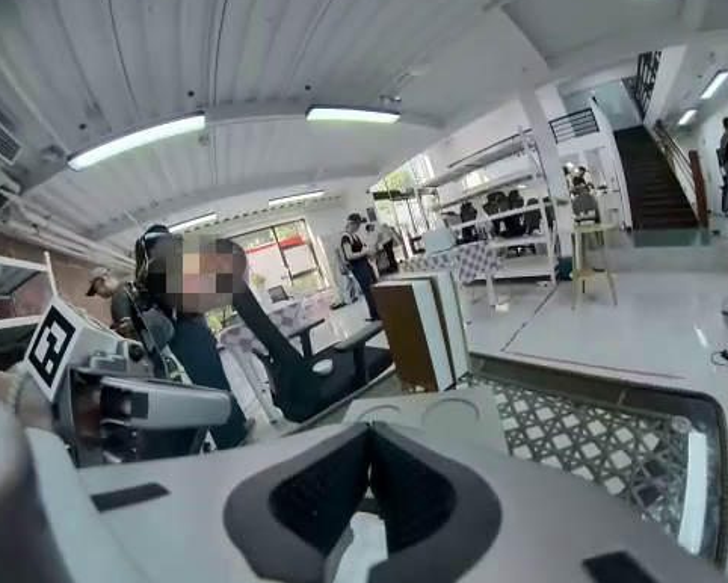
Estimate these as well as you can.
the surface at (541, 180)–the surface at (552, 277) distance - 1.28 m.
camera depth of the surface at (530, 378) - 0.34 m.
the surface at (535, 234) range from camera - 2.71 m.
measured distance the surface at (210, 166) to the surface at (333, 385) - 3.52 m.
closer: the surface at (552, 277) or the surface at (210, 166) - The surface at (552, 277).
